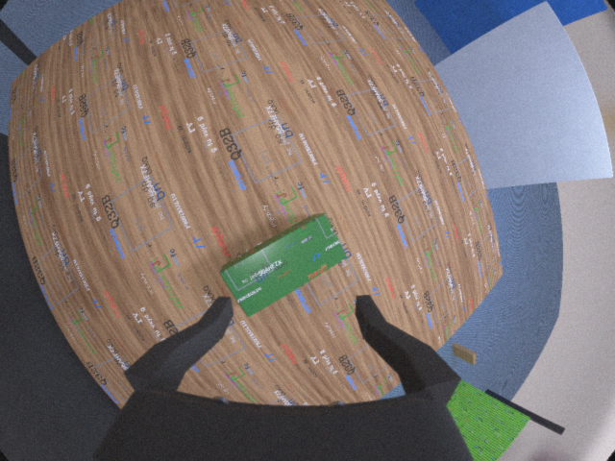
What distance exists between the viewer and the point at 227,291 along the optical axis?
267mm

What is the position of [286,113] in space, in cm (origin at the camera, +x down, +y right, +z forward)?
(-15.4, -2.7, 28.3)

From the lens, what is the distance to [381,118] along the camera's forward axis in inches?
12.83

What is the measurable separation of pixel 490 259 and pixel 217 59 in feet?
2.141

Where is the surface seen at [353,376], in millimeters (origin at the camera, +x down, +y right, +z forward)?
(234, 73, 323)

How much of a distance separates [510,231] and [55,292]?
266.5 cm

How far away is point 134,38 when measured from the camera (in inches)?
8.07

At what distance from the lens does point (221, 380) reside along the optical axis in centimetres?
26.4

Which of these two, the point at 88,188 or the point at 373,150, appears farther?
the point at 373,150

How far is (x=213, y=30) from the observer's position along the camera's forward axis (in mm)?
244

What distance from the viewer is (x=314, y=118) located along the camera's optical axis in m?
0.294

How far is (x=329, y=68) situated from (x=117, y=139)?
317 mm

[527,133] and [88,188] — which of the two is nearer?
[88,188]

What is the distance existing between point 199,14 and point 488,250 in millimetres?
726

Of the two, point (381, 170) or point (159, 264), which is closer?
point (159, 264)

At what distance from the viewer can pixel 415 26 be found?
1262 mm

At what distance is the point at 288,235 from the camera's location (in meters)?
0.243
